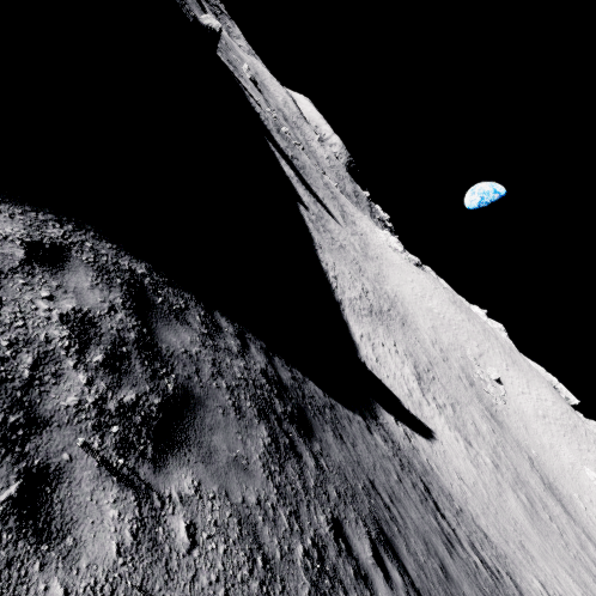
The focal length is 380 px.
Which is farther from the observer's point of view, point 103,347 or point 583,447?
point 583,447

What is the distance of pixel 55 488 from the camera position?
2.06m

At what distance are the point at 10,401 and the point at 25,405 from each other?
9 cm

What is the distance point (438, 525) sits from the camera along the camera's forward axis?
13023 millimetres

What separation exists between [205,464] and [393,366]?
3486 centimetres

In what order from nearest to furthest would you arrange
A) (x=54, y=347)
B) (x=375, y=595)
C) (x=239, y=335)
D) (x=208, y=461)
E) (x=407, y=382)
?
(x=54, y=347)
(x=208, y=461)
(x=375, y=595)
(x=239, y=335)
(x=407, y=382)

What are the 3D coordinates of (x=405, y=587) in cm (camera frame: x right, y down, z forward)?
(160, 434, 557)

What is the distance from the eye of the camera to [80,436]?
244 centimetres

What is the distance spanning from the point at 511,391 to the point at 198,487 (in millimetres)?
71503

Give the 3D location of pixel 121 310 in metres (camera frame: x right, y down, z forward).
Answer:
(-1.83, 0.14, 3.88)

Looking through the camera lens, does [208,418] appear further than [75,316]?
Yes

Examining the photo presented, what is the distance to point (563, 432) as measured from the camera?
62505mm

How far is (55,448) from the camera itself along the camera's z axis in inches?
87.9

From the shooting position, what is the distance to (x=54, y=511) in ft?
6.47

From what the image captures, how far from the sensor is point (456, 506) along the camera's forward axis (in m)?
20.1

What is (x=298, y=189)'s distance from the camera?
62029 mm

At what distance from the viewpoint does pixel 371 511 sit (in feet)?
22.7

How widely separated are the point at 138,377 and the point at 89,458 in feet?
3.41

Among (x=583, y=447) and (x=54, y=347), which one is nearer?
(x=54, y=347)

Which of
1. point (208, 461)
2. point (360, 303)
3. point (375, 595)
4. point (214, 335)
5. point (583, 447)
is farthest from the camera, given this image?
point (583, 447)

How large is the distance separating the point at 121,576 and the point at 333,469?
16.6 feet

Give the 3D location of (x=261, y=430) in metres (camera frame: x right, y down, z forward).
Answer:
(-0.49, 1.78, 5.01)

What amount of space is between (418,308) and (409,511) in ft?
194
